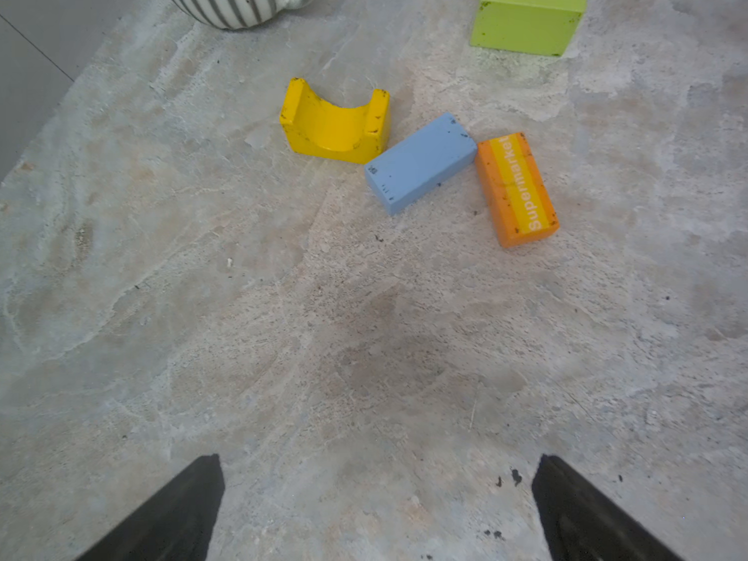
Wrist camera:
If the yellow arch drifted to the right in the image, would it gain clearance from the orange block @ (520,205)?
no
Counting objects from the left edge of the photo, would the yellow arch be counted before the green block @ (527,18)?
yes
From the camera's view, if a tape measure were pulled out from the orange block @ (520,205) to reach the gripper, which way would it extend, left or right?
left
